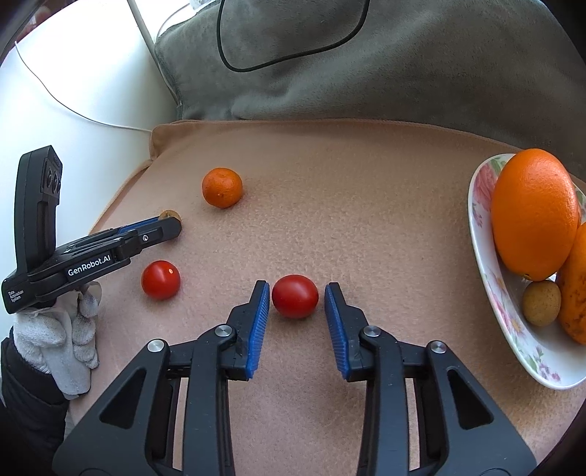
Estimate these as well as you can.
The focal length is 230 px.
### Tell me by how much the point at x=128, y=236 is farther from the camera than the point at x=179, y=366.
2.8 inches.

### Tell me by how much the point at x=250, y=259 is farther from the camera than the point at x=379, y=248.
0.9 inches.

### Tell me by how much the point at x=228, y=141 is farther from the camera than the point at x=384, y=96.
4.2 inches.

### What's the range from the camera to the point at x=401, y=97?
6.2 inches.

### If you measured straight from the point at x=401, y=97 to the point at x=228, y=141 with a ruler, what would you get?
8.4 inches.

### Measure the straight-line distance from the point at x=179, y=366 to the point at x=379, y=248.
4.9 inches.

